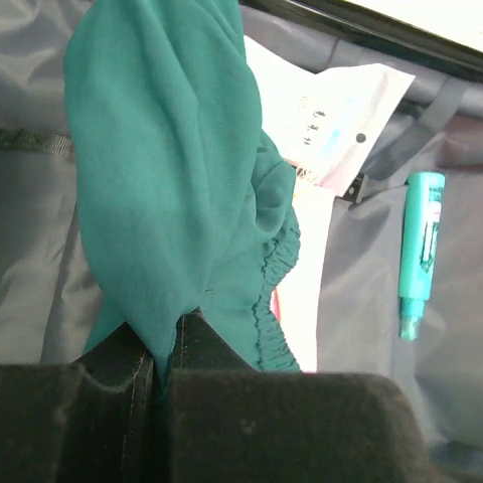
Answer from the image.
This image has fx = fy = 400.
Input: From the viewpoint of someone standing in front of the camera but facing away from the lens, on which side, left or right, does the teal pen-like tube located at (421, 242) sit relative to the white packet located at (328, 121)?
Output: Right.
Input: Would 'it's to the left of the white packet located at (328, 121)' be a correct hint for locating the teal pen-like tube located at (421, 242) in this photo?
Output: No.
